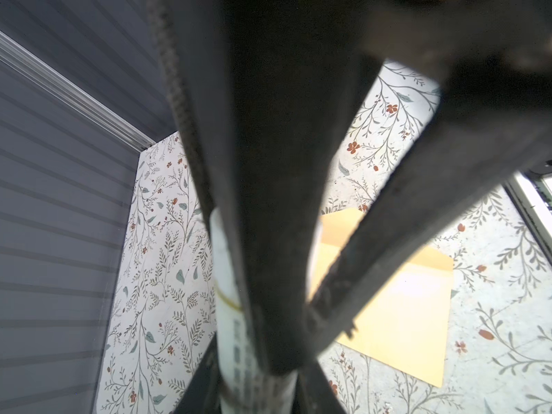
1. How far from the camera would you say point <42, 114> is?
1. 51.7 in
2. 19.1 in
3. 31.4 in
2. 19.1 in
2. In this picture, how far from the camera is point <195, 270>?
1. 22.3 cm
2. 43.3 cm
2. 43.3 cm
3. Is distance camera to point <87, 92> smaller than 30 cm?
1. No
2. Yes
1. No
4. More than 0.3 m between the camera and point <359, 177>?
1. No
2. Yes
2. Yes
